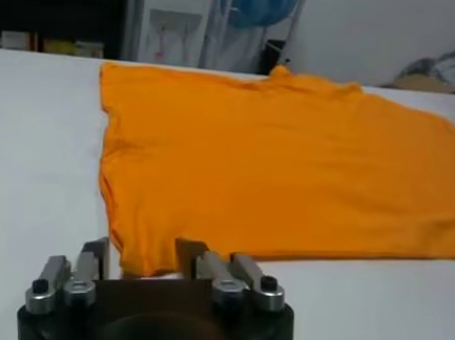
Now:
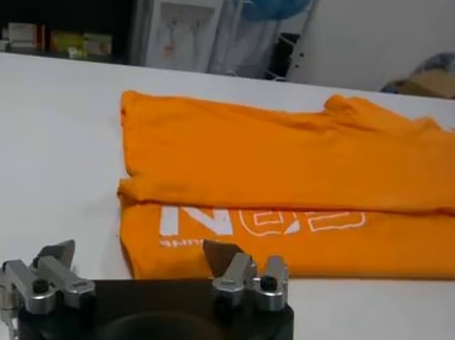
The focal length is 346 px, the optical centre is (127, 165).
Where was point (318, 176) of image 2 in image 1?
[290, 152]
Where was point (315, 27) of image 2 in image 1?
[300, 34]
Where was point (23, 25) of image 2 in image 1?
[16, 33]
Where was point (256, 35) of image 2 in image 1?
[244, 42]
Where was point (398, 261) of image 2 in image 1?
[359, 218]
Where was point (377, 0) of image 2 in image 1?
[359, 8]
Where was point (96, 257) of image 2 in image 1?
[76, 213]
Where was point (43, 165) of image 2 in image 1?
[30, 140]
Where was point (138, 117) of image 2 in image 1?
[122, 102]
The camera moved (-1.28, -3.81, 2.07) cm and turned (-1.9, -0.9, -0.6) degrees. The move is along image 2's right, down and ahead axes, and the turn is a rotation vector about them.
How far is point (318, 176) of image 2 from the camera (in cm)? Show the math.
In image 1: (290, 152)
Lens distortion: small
With the camera's turn undone = (290, 152) rotated by (1.9, 0.9, 0.6) degrees = (297, 142)
Shift in y = 142 - 176 = -34 px
Pixels from centre = 142 - 165 = -23 px
Depth = (focal length * move down - pixels from centre * move ahead) / shift = (346 * (-3.81) - (-23) * 2.07) / (-34) = (-1318.26 - (-47.61)) / (-34) = -1270.65 / (-34) = 37.4 cm
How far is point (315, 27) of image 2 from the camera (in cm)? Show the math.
In image 1: (300, 34)
Lens distortion: small
With the camera's turn undone = (300, 34) rotated by (1.9, 0.9, 0.6) degrees = (311, 21)
Shift in y = 21 - 27 = -6 px, too small to triangulate
Estimated depth: about 191.7 cm
